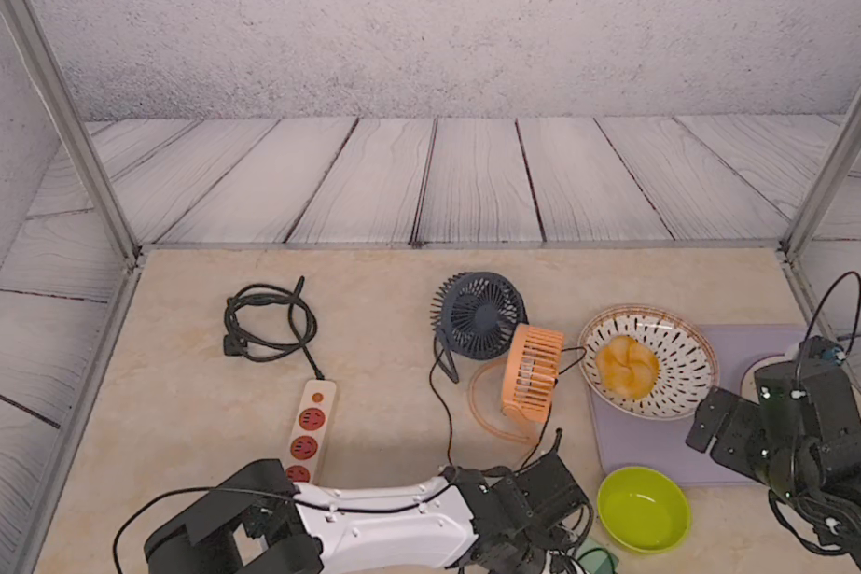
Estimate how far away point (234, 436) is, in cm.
100.6
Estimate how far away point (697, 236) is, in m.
1.27
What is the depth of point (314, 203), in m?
1.20
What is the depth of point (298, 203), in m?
1.20
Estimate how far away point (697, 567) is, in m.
0.88
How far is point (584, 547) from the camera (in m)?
0.87
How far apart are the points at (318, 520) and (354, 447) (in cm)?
48.7
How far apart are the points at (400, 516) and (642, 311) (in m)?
0.66
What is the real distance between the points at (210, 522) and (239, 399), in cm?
56.9
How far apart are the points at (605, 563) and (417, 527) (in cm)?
38.8
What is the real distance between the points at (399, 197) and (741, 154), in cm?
55.7
